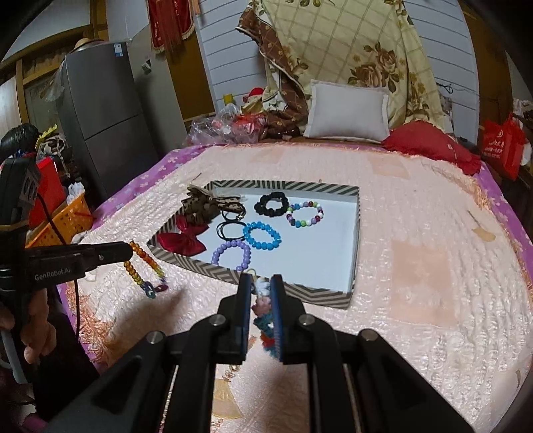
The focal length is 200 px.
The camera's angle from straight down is 55 deg.
